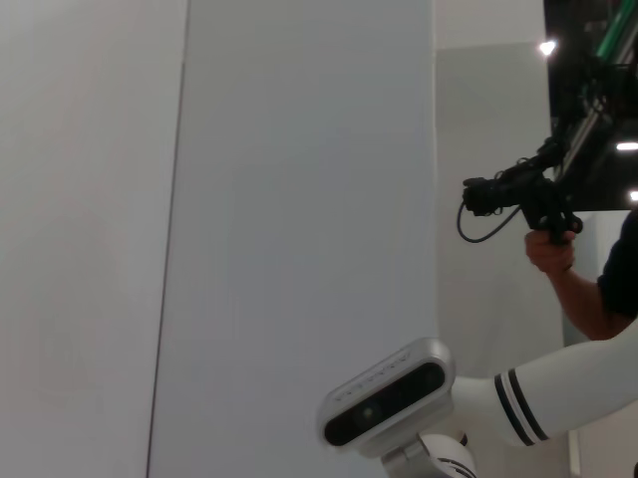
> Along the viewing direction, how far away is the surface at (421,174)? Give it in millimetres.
878 millimetres.
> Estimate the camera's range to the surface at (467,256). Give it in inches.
80.1 inches from the camera.
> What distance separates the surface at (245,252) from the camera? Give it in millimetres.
889 millimetres.
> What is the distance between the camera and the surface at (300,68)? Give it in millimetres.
Maybe 956 millimetres.
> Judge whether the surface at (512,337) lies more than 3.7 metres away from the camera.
No
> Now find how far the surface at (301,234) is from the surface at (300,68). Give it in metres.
Roughly 0.273 metres.
